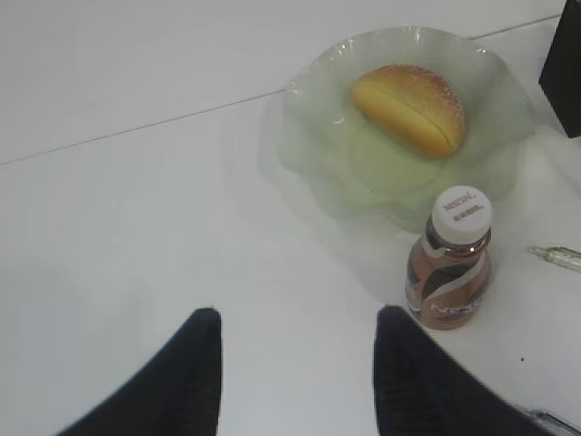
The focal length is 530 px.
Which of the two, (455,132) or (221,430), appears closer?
(221,430)

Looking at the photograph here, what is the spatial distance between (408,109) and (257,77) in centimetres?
19.4

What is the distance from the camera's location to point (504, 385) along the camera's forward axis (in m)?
0.411

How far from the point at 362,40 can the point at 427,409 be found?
49.6 centimetres

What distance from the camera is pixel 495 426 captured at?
75 millimetres

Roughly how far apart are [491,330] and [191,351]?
15.11 inches

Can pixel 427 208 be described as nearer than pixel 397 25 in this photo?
Yes

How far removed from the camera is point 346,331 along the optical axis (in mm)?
447

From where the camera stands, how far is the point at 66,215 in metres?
0.548

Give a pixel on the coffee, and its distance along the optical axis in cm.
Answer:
(451, 260), 32.9 cm

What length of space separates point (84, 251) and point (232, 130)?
0.630 ft

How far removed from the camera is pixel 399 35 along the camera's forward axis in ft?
1.731

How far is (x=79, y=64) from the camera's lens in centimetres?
64.6

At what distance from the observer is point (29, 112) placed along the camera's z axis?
2.049ft

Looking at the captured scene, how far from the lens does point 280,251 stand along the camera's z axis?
0.491m

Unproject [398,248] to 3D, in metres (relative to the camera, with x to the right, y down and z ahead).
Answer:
(0.095, 0.027, 0.473)

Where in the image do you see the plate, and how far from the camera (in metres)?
[308,145], 0.502 metres

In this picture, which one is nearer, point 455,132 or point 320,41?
point 455,132

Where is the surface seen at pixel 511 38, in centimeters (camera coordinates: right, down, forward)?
(23.0, -18.7, 55.7)
